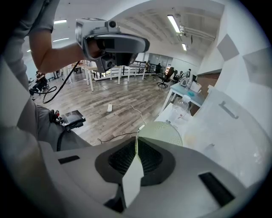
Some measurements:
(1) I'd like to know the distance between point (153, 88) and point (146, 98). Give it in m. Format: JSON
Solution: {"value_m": 1.19}
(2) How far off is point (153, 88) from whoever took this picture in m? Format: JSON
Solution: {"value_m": 3.09}
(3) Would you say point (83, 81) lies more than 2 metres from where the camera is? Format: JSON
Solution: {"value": true}
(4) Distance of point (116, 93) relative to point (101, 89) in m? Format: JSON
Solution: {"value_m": 0.63}
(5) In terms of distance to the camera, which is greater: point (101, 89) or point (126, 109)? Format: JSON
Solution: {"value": "point (101, 89)"}
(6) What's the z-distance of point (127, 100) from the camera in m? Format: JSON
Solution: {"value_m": 1.95}
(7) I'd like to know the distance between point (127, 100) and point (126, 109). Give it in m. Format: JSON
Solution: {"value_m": 0.42}
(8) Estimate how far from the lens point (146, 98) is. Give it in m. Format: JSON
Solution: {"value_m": 2.21}
